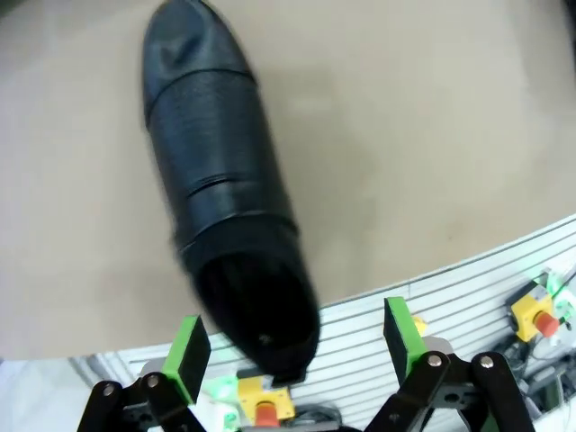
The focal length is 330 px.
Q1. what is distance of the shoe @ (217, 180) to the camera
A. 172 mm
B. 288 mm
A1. A

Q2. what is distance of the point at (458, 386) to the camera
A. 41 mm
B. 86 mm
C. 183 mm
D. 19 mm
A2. B

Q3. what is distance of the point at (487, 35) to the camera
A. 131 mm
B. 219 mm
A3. B

